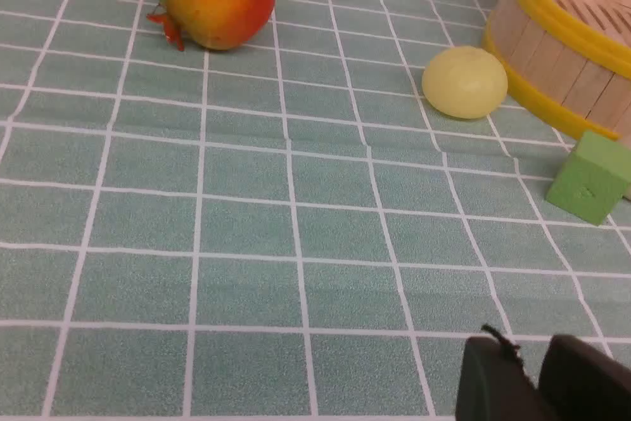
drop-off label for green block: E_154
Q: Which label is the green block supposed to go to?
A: It goes to E_154.
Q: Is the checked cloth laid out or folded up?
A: It's spread out over the surface.
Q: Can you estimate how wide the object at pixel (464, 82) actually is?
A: about 56 mm
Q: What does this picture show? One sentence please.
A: A table covered with a green and white checked cloth, with a few toy-like objects near the far edge and dark gripper fingers at the bottom right.
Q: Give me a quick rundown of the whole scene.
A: A pale green cloth with white grid lines fills most of the view. At the top there's a red and orange rounded object, and towards the right a pale yellow lump, a green block and part of a round container with a yellow rim. Dark gripper fingers poke in at the bottom right.
